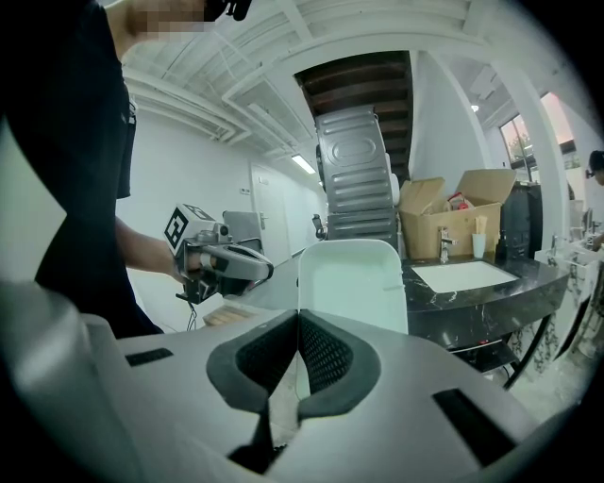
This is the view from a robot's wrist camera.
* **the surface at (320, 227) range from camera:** 3.95 m
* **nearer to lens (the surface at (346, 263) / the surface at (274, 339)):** the surface at (274, 339)
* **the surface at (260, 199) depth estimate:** 2.54 m
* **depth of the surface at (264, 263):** 0.19 m
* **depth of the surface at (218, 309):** 1.53 m
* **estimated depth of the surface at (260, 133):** 2.01 m
